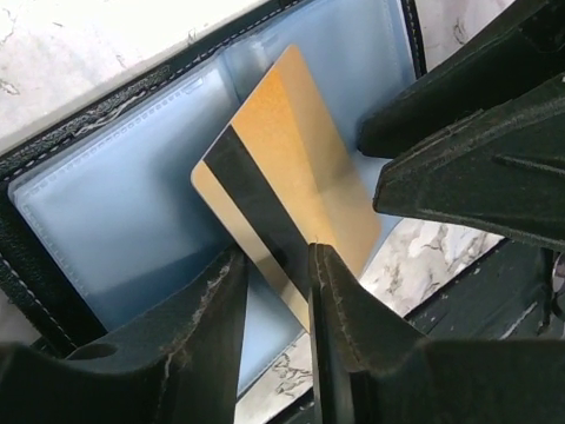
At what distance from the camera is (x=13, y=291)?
0.364 ft

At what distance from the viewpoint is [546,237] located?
0.487ft

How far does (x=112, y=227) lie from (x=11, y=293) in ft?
0.084

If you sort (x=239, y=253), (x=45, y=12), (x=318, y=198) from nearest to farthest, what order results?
1. (x=45, y=12)
2. (x=239, y=253)
3. (x=318, y=198)

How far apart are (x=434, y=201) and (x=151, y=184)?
0.081 metres

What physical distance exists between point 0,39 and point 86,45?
1.8 centimetres

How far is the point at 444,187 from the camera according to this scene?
147mm

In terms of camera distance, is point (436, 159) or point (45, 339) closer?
point (45, 339)

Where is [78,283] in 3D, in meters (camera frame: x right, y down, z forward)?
(-0.047, 0.016, 0.121)

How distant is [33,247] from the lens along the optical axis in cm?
11.2

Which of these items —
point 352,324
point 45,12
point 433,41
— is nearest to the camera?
point 352,324

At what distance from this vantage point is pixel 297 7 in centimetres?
14.9

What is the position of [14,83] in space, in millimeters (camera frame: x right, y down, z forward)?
(-56, -27, 107)

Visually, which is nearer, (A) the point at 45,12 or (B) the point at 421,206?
(A) the point at 45,12

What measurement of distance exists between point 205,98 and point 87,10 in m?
0.035

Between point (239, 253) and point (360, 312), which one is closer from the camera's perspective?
point (360, 312)

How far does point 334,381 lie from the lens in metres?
0.077

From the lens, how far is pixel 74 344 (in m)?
0.122

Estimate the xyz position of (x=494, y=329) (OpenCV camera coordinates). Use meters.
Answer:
(0.134, 0.073, 0.318)

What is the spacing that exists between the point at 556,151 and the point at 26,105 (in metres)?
0.135

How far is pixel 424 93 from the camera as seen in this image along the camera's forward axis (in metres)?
0.164

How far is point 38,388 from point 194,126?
4.01 inches

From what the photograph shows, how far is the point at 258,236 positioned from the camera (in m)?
0.144
